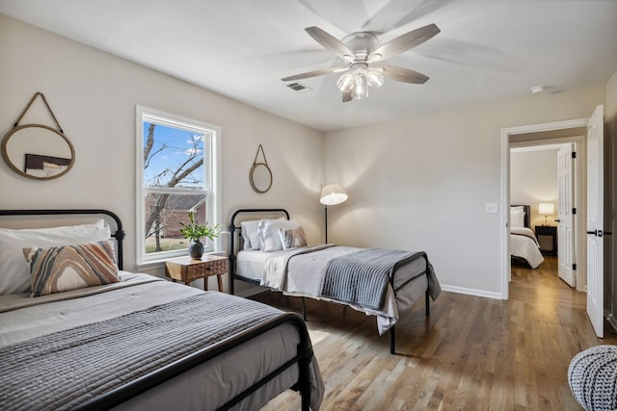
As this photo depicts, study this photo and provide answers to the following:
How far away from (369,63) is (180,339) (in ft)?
7.80

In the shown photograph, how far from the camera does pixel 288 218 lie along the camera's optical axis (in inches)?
187

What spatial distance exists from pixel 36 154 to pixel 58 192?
318mm

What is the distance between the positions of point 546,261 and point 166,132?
7674 millimetres

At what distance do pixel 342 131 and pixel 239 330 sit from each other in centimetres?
461

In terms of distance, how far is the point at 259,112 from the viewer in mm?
4367

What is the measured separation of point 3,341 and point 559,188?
22.5ft

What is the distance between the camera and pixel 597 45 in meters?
2.59

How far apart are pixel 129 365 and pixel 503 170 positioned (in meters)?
4.42

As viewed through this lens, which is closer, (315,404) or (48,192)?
(315,404)

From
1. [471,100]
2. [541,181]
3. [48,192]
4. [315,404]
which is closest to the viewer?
[315,404]

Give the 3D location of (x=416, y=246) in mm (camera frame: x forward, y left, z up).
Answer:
(4684, -1649, -630)

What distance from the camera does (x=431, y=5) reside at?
207 centimetres

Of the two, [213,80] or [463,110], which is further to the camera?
[463,110]

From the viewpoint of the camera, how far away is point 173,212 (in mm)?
3420

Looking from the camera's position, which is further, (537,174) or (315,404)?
(537,174)

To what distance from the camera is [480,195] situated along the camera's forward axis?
13.6 feet

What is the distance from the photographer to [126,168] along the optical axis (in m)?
2.88

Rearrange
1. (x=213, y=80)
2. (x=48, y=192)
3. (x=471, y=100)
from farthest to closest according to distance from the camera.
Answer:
(x=471, y=100) > (x=213, y=80) > (x=48, y=192)

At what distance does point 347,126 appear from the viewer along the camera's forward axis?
5.27m

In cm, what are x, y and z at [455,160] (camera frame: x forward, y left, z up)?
(436, -208, 64)

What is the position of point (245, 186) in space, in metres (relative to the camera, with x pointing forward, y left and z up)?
(4.15, 0.85, 0.26)

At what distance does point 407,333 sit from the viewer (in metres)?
2.96
